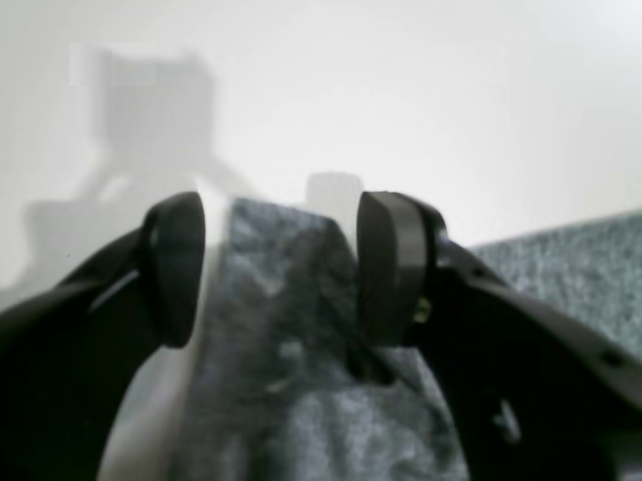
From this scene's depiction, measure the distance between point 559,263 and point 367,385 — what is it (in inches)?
3.07

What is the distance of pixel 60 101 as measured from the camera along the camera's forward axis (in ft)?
0.388

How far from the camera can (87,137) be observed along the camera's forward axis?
4.70 inches

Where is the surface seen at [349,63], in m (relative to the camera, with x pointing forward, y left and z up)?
(0.122, -0.009, 0.059)

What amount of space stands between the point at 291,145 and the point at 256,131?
1.3 cm

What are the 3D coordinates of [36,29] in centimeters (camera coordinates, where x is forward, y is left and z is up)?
(11.7, 9.8, 7.3)

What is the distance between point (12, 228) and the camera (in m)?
0.121

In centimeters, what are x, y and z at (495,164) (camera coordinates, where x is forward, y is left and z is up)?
(12.6, -5.8, 2.5)

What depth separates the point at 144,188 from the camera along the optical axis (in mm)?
121

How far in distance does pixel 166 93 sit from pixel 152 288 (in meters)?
0.074

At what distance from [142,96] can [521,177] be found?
130mm

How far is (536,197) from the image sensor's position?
0.127 metres

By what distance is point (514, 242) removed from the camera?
130mm

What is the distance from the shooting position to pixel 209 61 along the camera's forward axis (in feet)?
0.392

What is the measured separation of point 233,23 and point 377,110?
56mm

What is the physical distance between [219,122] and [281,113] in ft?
0.070

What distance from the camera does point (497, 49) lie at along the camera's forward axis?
0.406 ft

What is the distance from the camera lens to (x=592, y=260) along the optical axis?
0.132 metres
